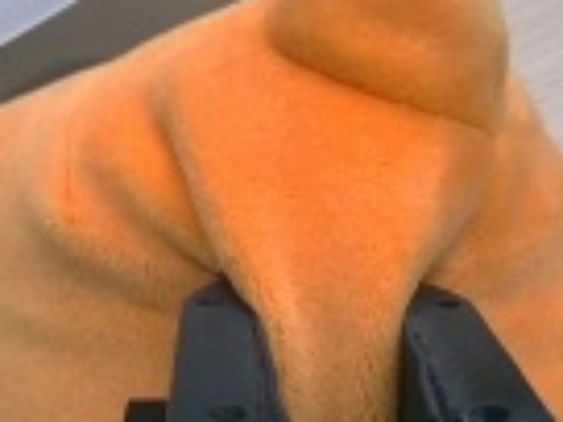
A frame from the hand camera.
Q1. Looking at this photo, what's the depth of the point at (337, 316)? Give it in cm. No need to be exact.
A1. 10cm

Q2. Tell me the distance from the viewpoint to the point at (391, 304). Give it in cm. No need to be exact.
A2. 10cm

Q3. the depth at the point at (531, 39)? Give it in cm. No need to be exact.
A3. 46cm

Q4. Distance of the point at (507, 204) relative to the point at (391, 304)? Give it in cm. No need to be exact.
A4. 3cm

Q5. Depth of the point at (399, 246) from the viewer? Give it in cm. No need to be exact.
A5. 10cm

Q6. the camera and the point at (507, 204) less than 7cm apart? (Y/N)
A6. N

